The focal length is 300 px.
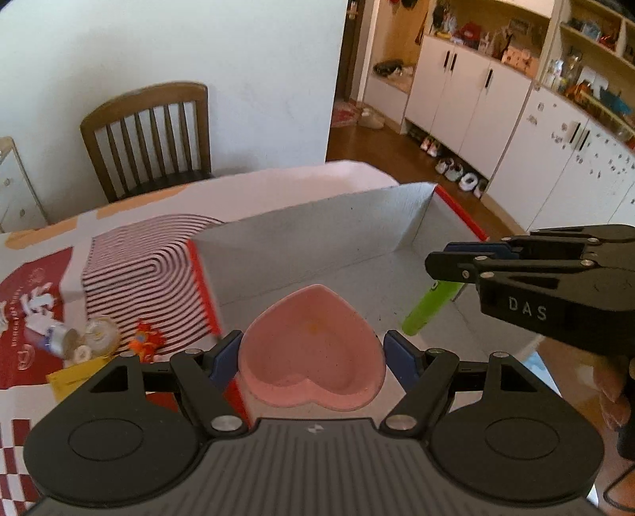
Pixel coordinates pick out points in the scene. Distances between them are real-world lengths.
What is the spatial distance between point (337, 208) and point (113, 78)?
94.2cm

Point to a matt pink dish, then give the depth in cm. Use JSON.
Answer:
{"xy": [314, 349], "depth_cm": 13.1}

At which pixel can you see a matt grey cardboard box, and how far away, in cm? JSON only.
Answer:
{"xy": [318, 234], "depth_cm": 30.2}

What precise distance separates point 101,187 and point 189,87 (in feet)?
1.672

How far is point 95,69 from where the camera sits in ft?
1.943

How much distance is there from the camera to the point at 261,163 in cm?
119.9

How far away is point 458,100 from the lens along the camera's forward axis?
168.9cm

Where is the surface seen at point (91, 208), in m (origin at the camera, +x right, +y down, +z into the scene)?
(-0.894, -0.226, 0.932)

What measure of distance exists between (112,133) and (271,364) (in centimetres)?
103.8

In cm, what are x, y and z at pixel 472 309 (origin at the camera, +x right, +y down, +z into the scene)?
(17.4, 5.0, 29.5)

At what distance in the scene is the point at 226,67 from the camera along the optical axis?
82.5 centimetres

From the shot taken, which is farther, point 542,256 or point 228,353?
point 542,256

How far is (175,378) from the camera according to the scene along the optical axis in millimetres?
81

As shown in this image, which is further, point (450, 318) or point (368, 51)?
point (368, 51)

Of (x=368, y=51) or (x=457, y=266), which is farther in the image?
(x=368, y=51)

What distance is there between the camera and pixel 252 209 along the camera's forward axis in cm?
41.1

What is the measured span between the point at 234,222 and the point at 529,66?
206.5 centimetres

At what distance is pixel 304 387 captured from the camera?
0.401ft

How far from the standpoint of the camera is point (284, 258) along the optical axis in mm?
306
